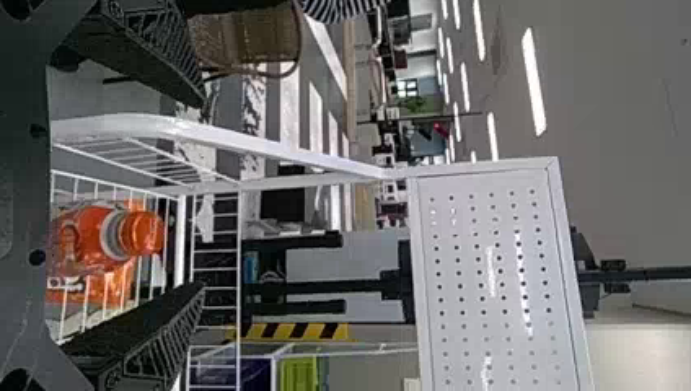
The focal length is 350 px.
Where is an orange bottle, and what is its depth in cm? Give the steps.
Pixel: (105, 233)
Edges: (106, 204), (106, 271)
Size in pixels = 271 - 204 = 67 px
Physical size ≈ 5.5 cm
Depth = focal length * physical size / size in pixels = 350 * 5.5 / 67 = 28.7 cm
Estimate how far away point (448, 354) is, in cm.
42.7
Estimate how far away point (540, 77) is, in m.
3.822
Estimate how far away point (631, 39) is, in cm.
233.1
